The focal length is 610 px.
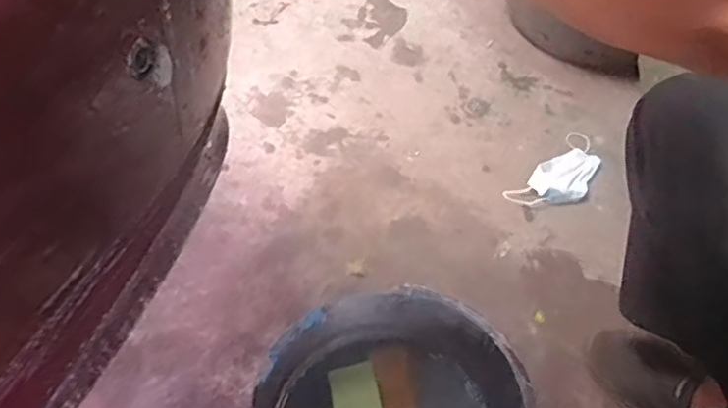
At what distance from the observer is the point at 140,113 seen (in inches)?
13.99

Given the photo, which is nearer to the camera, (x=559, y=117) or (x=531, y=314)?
(x=531, y=314)

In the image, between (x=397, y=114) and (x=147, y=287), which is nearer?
(x=147, y=287)

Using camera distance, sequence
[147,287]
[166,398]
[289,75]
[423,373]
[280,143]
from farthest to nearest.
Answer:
[289,75]
[280,143]
[166,398]
[423,373]
[147,287]

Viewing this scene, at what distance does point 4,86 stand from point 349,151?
84.1cm

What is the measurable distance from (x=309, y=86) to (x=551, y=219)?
1.756ft

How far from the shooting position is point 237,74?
1.237 meters

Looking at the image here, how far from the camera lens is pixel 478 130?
115.8 centimetres

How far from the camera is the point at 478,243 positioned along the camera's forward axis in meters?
0.982

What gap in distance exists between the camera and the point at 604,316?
902mm

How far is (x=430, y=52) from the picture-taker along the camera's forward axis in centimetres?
129.6

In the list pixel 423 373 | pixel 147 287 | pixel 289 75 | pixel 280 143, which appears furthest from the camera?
pixel 289 75

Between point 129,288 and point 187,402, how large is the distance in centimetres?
46.1

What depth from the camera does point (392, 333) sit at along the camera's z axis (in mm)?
679

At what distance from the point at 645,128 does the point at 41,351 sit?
0.502 meters

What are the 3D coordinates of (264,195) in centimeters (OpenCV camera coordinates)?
(-16.4, -1.4, 103.0)

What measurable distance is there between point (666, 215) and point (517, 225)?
0.457 metres

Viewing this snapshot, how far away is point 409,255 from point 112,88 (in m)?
0.679

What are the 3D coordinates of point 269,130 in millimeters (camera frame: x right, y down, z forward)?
(-172, -134, 1134)

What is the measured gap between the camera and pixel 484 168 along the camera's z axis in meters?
1.088

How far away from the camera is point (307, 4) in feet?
4.553

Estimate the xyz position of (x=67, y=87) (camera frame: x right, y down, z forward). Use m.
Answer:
(-0.139, -0.055, 0.297)

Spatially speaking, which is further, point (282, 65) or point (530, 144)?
point (282, 65)
